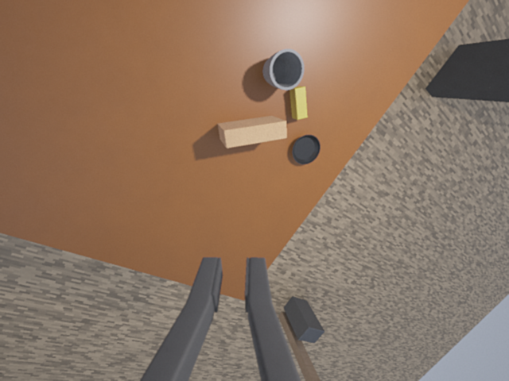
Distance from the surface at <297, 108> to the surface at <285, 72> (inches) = 2.5
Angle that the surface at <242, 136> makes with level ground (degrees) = 0
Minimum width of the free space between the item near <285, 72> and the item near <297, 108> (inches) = 0.5
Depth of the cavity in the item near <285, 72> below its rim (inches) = 2.1
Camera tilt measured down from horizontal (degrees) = 61
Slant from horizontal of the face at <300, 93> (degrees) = 1
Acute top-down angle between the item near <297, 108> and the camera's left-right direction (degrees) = 80
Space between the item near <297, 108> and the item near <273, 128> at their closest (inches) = 1.6
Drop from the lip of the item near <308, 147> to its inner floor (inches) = 0.4
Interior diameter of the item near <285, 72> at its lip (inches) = 2.0
